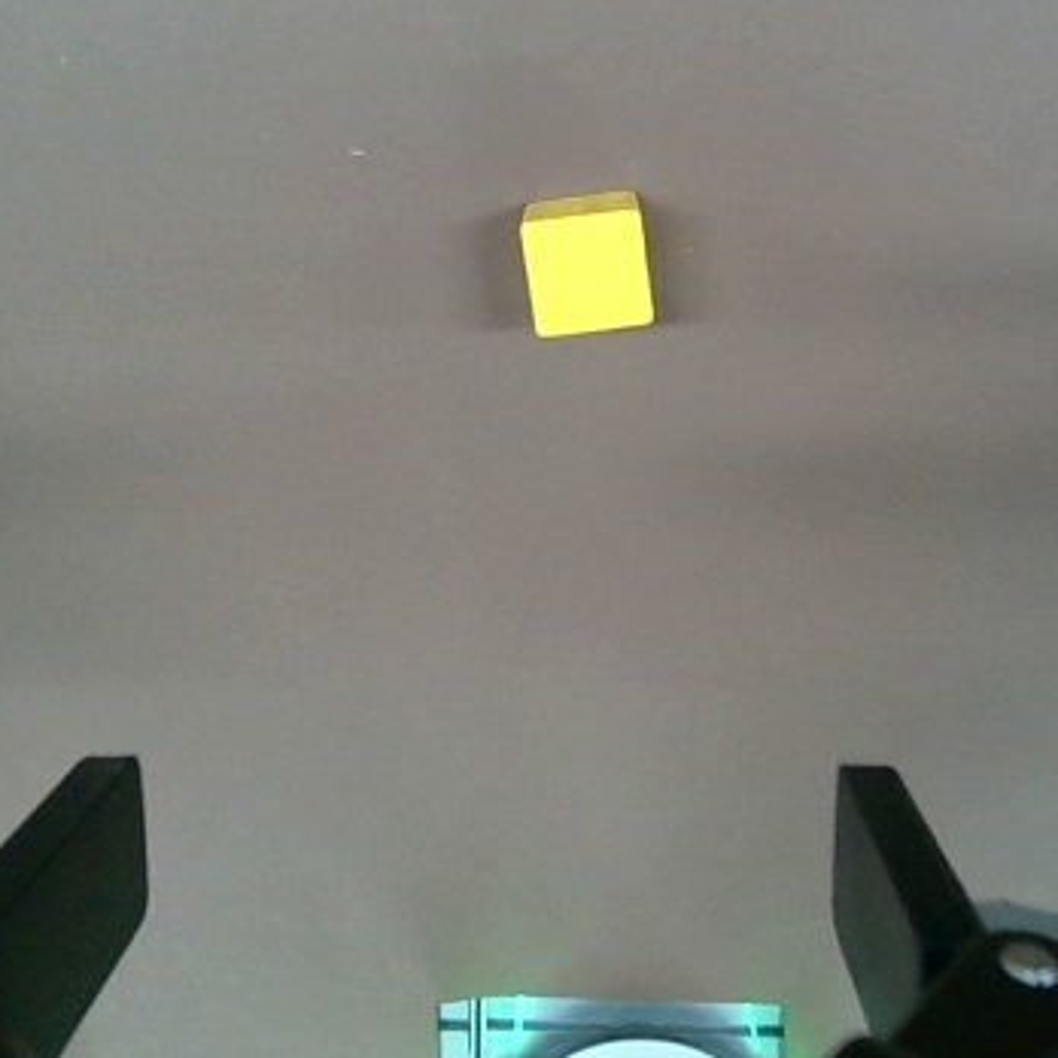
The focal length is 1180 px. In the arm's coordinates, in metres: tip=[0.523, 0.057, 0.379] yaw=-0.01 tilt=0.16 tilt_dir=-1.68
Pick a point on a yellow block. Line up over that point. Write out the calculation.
Yellow block: pixel (588, 272)
Going straight down, the gripper lands at: (557, 288)
Gap right in the image ≈ 0.013 m
Gap up in the image ≈ 0.007 m
Image right, in the arm's axes = (cos(yaw), sin(yaw)) = (cos(-0.01), sin(-0.01)) = (1.000, -0.010)
Image up, in the arm's axes = (-sin(yaw), cos(yaw)) = (0.010, 1.000)
Move = gap right · image right + gap up · image up = 0.013 · (1.000, -0.010) + 0.007 · (0.010, 1.000) = (0.013, 0.007) m
New position = tip + move = (0.523, 0.057) + (0.013, 0.007) = (0.536, 0.064) m
Distance to move = √(0.013² + 0.007²) = 0.015 m
Lined up before moving (within 0.02 m)? 0.015 < 0.02, so yes
